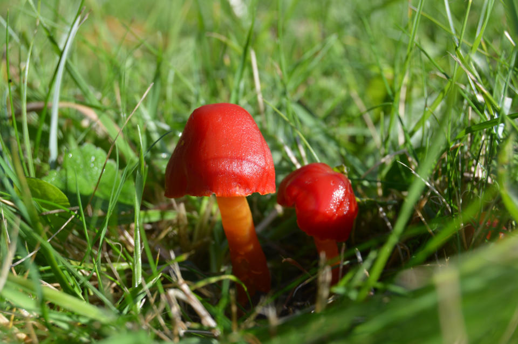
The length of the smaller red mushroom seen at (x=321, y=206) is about 34 millimeters.
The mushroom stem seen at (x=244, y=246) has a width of 9 millimeters.
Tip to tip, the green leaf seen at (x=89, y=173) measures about 28 millimeters.
